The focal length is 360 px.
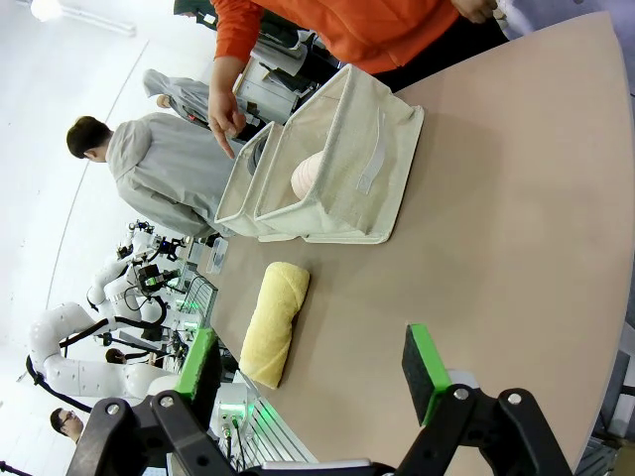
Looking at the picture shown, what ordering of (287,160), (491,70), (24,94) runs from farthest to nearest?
1. (24,94)
2. (287,160)
3. (491,70)

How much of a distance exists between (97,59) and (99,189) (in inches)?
78.22

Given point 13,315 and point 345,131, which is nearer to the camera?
point 345,131

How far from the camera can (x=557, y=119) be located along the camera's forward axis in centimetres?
28.6

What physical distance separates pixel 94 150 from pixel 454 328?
1549 mm

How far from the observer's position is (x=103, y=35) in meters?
4.065

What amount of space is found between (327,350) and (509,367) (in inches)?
11.77

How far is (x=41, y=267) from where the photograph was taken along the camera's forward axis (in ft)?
12.912

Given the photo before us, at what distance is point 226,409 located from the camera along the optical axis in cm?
100.4

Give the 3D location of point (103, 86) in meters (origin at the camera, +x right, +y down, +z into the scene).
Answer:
(-3.104, -2.290, 4.197)

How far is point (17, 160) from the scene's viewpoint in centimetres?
362.6

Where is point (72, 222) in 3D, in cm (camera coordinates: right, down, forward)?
(-338.2, -30.9, 415.1)

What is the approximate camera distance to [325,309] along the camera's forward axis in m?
0.561

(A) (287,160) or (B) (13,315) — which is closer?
(A) (287,160)

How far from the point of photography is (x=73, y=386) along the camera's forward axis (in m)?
0.778

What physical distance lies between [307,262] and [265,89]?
12.162 feet

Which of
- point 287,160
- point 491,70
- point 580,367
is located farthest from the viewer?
point 287,160

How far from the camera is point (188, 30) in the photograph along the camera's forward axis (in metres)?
4.371

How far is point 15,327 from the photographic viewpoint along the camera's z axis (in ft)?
12.094

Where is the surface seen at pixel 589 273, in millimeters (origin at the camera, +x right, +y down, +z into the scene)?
(215, 22, 227)

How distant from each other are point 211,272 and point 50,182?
3.555 m

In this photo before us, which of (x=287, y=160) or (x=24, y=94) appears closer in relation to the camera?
(x=287, y=160)

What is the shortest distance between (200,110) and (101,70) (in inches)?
129.21
